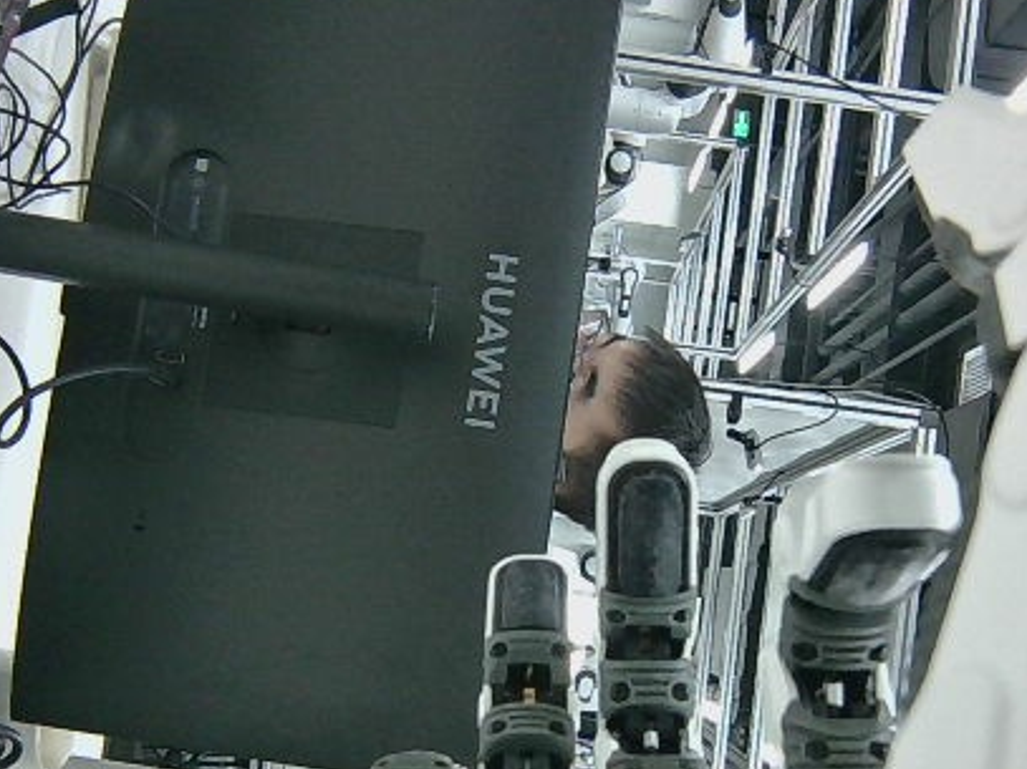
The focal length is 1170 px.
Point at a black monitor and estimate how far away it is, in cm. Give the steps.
Location: (268, 533)
Endpoints: (66, 296), (565, 370)
Size in the image = sqrt((565 - 66)^2 + (370 - 296)^2) = 504 px
Physical size: about 31.9 cm
Distance = focal length * physical size / size in the image = 1170 * 31.9 / 504 = 74.1 cm
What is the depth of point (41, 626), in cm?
71.7
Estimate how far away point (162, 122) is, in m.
0.731
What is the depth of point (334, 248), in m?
0.710
